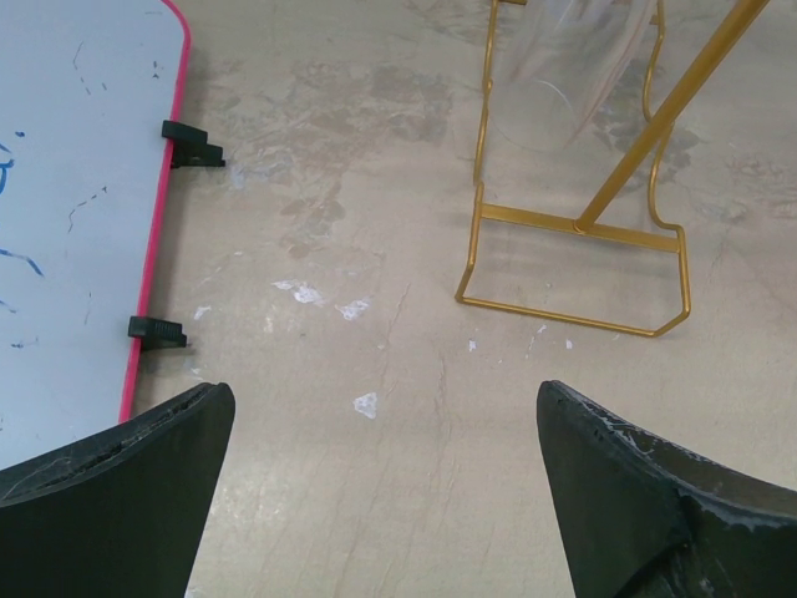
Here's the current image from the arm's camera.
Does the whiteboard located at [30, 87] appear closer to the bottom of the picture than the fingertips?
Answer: No.
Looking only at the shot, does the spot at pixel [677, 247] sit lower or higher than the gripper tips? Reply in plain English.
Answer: In the shot, the spot at pixel [677, 247] appears higher than the gripper tips.
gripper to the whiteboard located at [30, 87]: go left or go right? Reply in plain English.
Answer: My answer: left.
